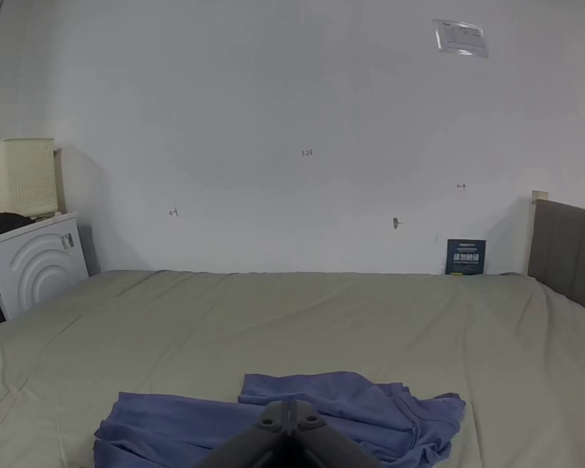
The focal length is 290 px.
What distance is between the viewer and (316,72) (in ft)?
3.441

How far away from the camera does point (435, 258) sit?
3.578 ft

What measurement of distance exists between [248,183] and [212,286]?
0.457m

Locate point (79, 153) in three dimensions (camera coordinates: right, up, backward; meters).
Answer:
(-1.232, 0.528, -1.357)

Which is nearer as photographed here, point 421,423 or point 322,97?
point 421,423

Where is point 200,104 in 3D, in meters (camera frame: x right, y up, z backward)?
(-0.398, 0.587, -1.168)

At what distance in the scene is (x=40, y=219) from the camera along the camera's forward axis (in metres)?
1.216

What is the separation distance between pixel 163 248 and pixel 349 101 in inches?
42.60

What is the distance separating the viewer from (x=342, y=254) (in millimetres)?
1167

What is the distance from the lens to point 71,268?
1.220m

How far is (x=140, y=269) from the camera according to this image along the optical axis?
1393 millimetres

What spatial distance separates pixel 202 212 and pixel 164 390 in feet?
3.020

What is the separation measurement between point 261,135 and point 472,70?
36.07 inches

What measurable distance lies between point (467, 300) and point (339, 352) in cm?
46.6

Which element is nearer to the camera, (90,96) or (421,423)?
(421,423)

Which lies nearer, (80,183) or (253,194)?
(253,194)

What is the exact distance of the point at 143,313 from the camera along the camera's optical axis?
787mm

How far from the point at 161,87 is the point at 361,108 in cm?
91.0

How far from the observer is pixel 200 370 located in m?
0.510

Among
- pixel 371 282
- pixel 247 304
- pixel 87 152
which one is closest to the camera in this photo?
pixel 247 304

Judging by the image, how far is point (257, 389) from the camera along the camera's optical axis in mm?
429

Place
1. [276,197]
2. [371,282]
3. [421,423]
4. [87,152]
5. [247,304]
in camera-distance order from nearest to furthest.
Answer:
[421,423] < [247,304] < [371,282] < [276,197] < [87,152]

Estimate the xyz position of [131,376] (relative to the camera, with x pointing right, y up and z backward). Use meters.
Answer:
(-0.339, -0.284, -0.483)
